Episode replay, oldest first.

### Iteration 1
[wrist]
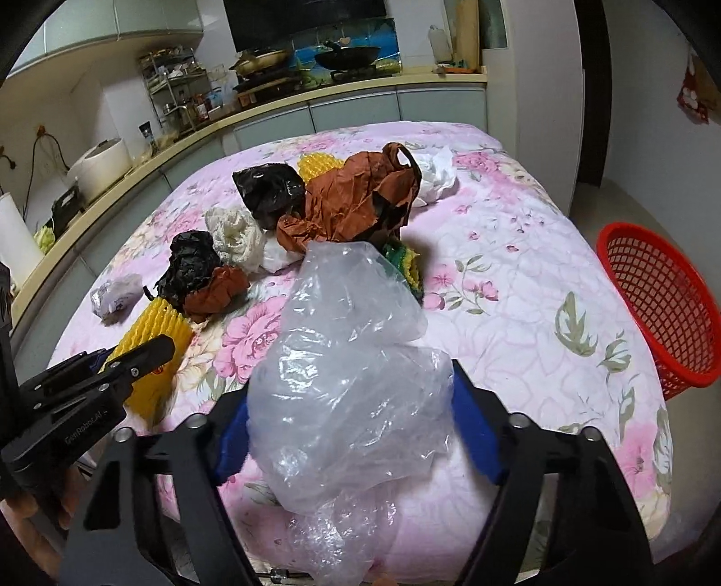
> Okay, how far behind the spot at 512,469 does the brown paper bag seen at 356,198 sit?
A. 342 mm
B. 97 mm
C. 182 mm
B. 97 mm
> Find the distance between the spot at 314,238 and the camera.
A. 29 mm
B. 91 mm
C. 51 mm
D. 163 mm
D. 163 mm
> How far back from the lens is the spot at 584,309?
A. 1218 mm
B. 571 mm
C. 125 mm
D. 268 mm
C. 125 mm
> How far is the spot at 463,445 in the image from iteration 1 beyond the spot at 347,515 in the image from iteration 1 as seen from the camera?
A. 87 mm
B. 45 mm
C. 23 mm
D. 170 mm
C. 23 mm

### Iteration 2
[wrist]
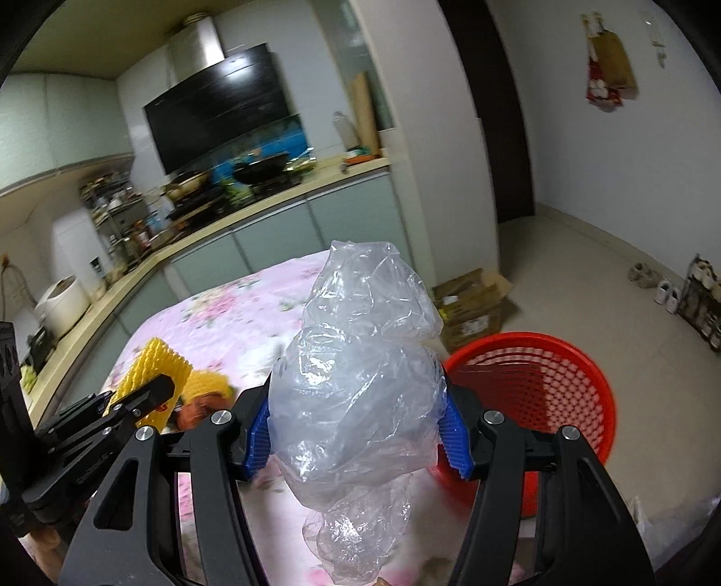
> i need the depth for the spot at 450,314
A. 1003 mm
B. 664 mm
A. 1003 mm
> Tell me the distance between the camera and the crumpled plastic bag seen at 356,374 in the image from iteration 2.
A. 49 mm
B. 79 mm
B. 79 mm
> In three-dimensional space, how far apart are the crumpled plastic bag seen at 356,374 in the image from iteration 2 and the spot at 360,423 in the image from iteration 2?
15 mm.
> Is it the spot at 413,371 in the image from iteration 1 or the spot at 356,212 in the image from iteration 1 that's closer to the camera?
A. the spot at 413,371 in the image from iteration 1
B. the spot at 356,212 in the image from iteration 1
A. the spot at 413,371 in the image from iteration 1
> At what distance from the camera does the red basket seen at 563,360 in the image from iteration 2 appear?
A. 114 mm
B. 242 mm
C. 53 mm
B. 242 mm
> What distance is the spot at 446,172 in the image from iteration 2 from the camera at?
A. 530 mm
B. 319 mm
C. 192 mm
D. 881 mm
D. 881 mm
